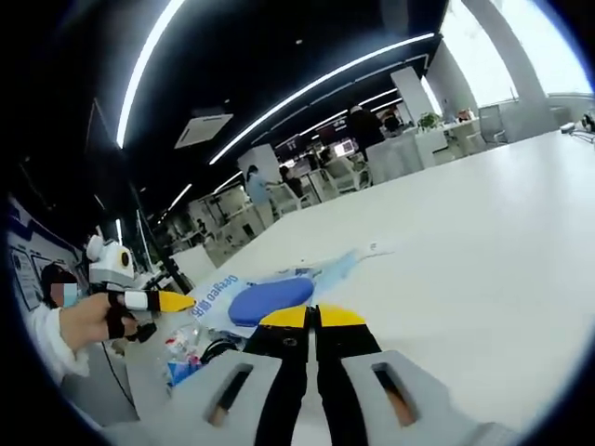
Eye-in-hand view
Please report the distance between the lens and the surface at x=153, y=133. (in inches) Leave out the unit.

91.0

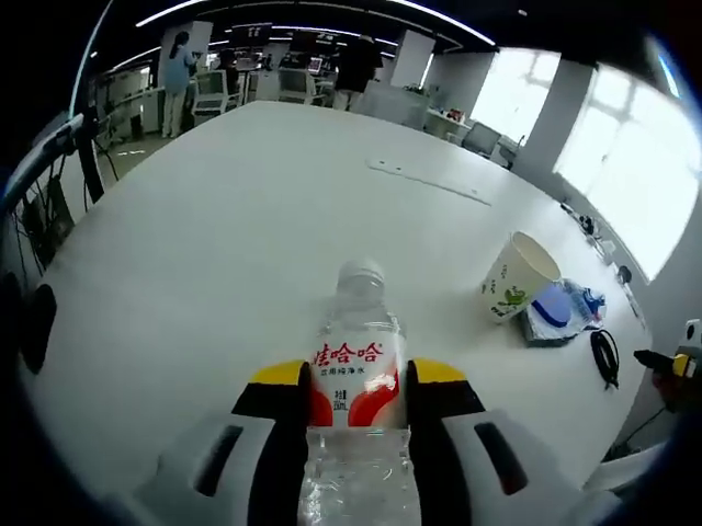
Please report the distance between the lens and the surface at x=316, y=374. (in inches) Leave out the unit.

3.7

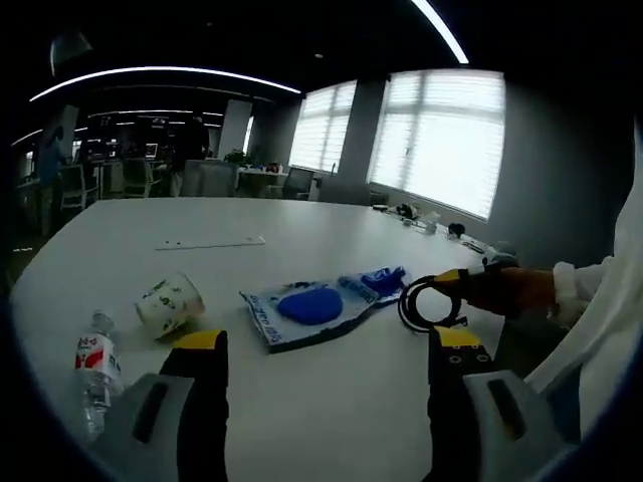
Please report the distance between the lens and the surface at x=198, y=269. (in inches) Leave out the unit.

14.0

